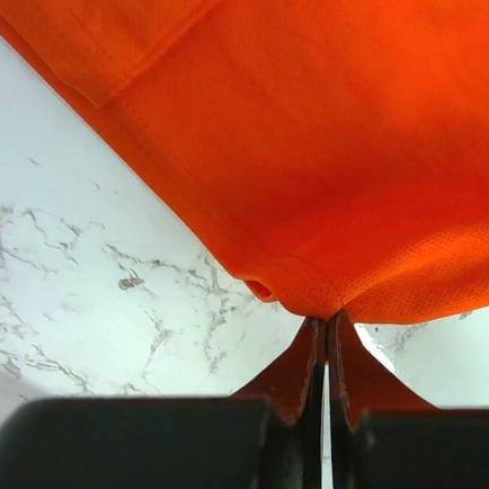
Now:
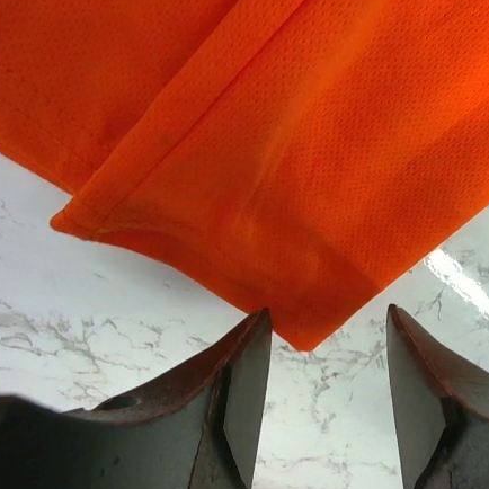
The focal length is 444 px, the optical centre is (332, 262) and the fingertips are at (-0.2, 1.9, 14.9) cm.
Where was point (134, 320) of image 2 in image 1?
[56, 215]
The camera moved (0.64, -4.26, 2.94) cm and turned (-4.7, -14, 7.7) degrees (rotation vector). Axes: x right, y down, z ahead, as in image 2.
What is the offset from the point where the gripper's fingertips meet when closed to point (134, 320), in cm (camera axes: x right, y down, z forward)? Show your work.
Same point in image 1: (56, 215)
Lens distortion: small
Corrected for the turn = (56, 215) rotated by (4.7, 14, -7.7) degrees = (182, 212)
Disparity in y = 212 - 320 = -108 px
Pixels from centre = 212 - 262 = -50 px
Depth = (focal length * move down - pixels from centre * move ahead) / disparity = (444 * (-4.26) - (-50) * 2.94) / (-108) = (-1891.44 - (-147)) / (-108) = -1744.44 / (-108) = 16.2 cm
Right of the camera = (x - centre x) * depth / focal length = (134 - 332) * 16.2 / 444 = -7.2 cm
Down from the camera = (y - centre y) * depth / focal length = (320 - 262) * 16.2 / 444 = 2.1 cm
From the fingertips = (right, down, depth) - fingertips = (-7.2, 2.1, 16.2) - (-0.2, 1.9, 14.9) = (-7.0, 0.2, 1.3) cm
If I closed now, would that point be between the fingertips? no
